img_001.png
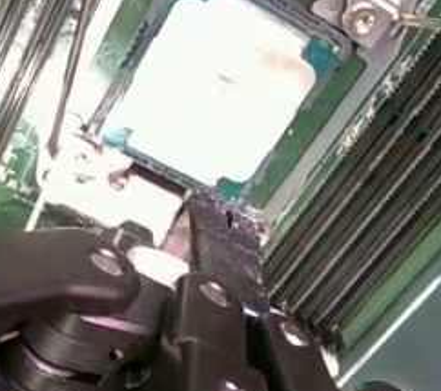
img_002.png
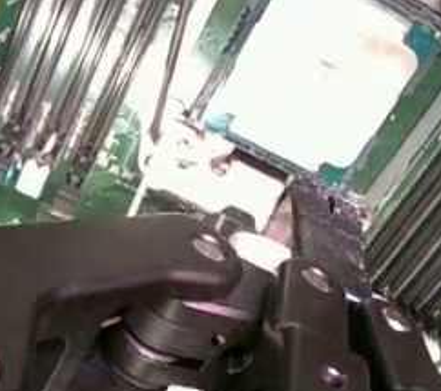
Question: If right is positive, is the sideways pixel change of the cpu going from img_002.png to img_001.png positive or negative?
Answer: negative

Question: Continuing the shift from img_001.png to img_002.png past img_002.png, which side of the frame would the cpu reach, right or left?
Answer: right

